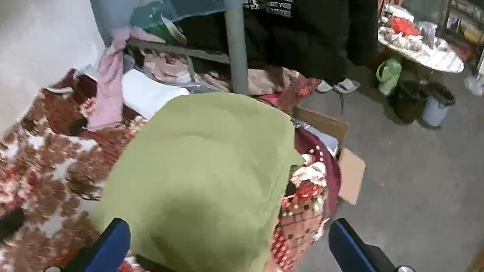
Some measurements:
The pink cloth near 109,104 sits 905 mm from the camera.
Side to side, the width of the green garment near 197,186 is about 336 mm.
